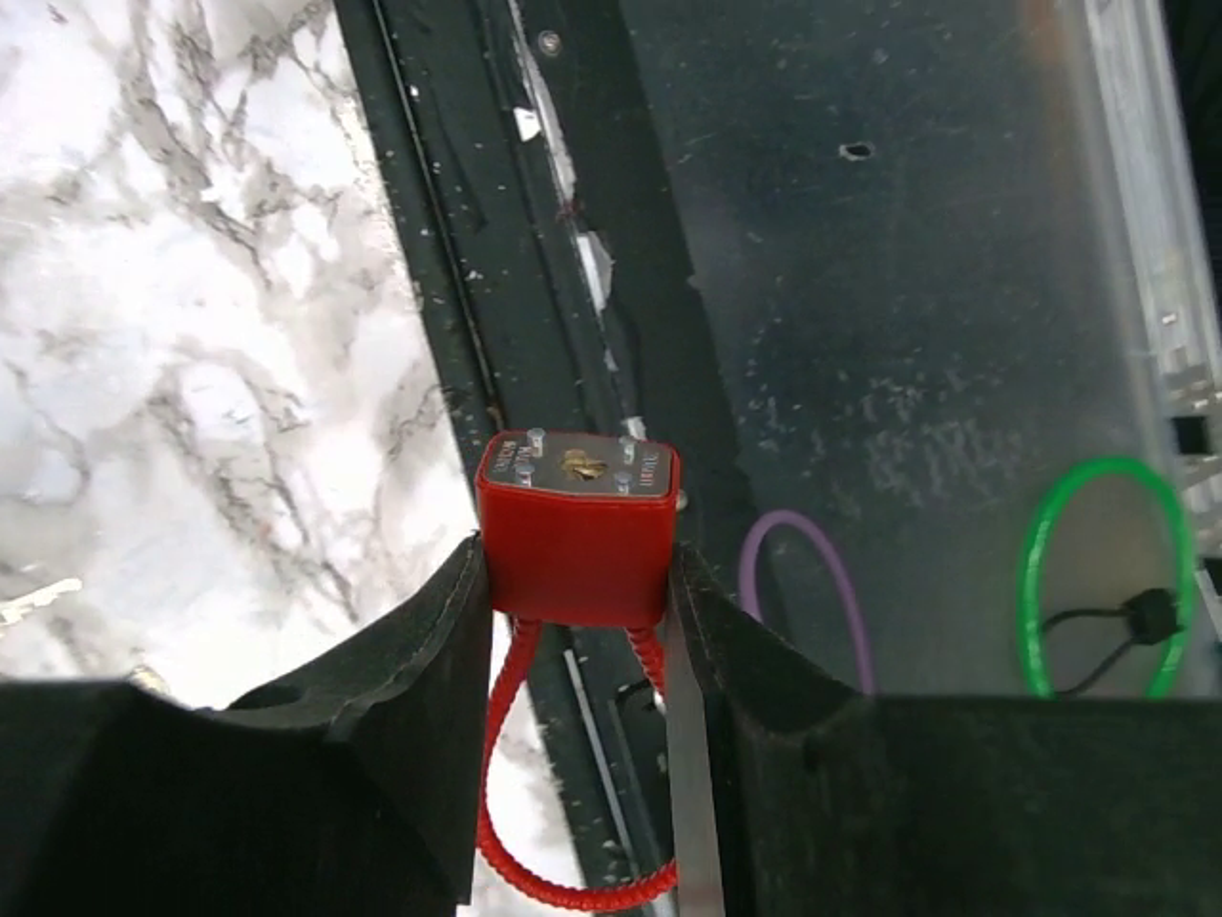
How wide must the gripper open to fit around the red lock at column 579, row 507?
0.032 m
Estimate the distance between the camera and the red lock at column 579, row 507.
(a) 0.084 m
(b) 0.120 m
(b)
